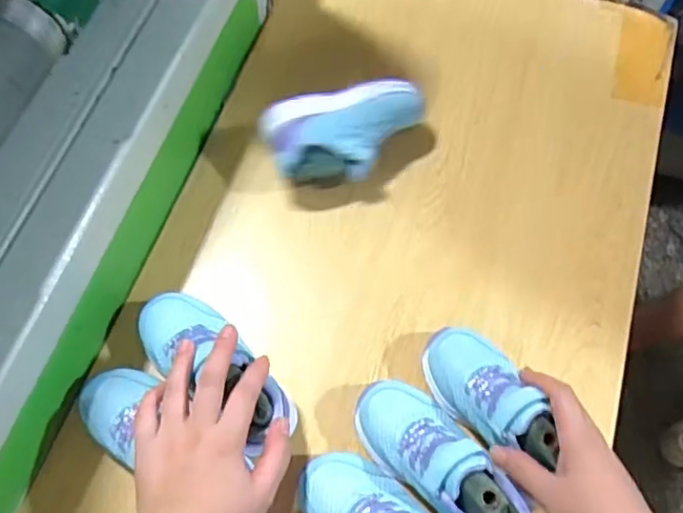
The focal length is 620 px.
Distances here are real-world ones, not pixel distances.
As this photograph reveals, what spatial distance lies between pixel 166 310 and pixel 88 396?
96mm

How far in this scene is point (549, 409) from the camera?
49.1 cm

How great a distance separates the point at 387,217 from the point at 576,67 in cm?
31.3

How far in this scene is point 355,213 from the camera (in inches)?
25.68

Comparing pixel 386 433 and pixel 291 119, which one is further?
pixel 291 119

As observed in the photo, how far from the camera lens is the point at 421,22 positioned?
2.475 ft

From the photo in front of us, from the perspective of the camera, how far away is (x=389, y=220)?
2.126ft

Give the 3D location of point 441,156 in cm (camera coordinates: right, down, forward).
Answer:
(11.0, -11.0, 67.7)

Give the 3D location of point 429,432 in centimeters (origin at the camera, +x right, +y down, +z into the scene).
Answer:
(7.2, 14.4, 50.8)

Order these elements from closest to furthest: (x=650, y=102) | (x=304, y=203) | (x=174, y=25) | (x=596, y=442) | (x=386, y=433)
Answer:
(x=596, y=442) < (x=386, y=433) < (x=174, y=25) < (x=304, y=203) < (x=650, y=102)

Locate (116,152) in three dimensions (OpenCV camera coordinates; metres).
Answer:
(-0.188, -0.086, 0.516)

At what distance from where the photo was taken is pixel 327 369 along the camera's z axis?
0.585 metres

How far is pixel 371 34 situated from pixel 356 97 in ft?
0.565

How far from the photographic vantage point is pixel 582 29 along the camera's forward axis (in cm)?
76.9

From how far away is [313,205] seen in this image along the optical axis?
2.144ft

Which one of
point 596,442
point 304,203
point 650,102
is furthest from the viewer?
point 650,102

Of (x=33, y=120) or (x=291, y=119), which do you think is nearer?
(x=33, y=120)

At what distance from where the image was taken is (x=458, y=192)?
0.656 meters

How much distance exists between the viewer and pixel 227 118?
685 millimetres

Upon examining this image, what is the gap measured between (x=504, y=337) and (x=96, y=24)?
0.484 metres

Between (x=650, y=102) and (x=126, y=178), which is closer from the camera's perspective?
(x=126, y=178)

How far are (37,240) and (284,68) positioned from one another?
0.364 metres

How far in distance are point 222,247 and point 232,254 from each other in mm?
13
